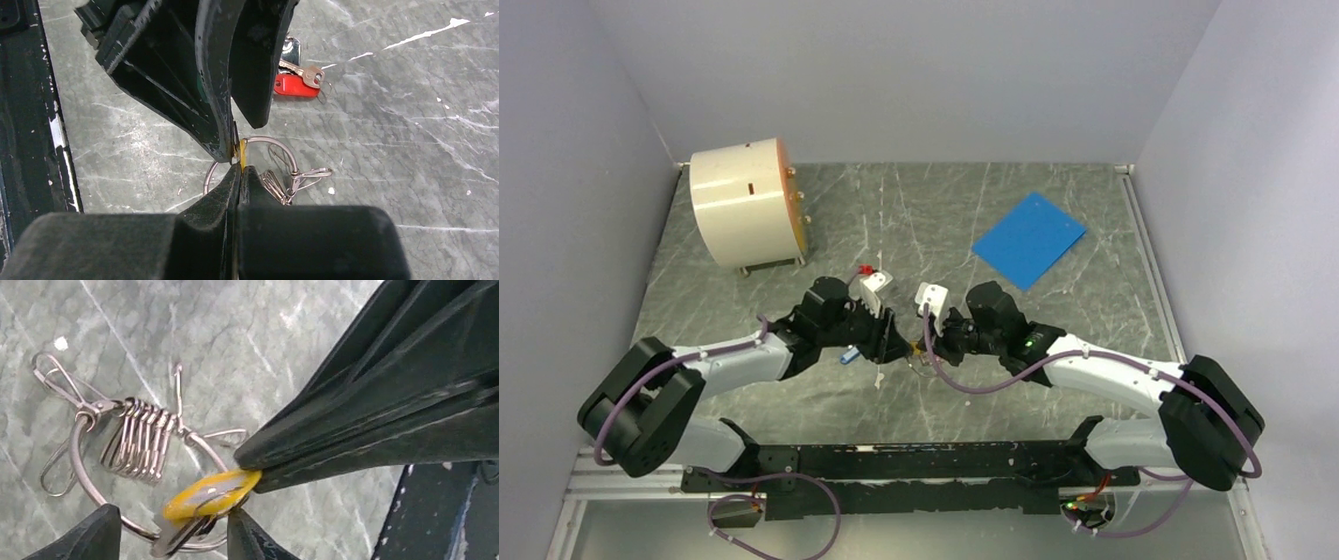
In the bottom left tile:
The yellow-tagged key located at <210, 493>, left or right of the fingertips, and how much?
Something like 1.2 cm right.
